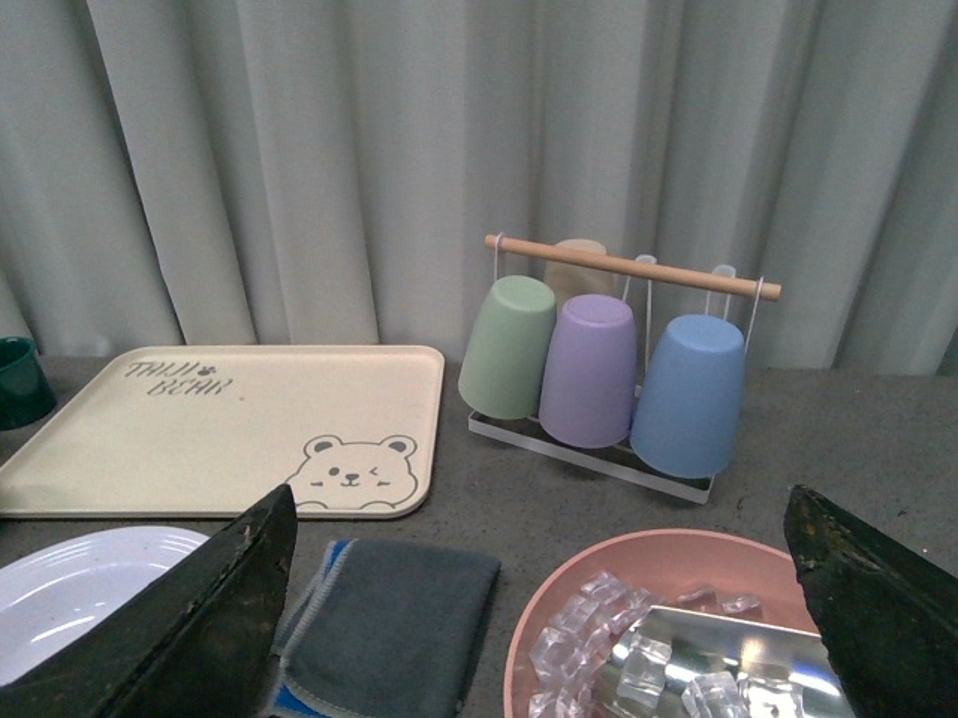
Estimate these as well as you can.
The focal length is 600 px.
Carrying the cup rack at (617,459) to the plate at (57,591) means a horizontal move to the left in the frame.
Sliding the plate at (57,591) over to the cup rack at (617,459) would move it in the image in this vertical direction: up.
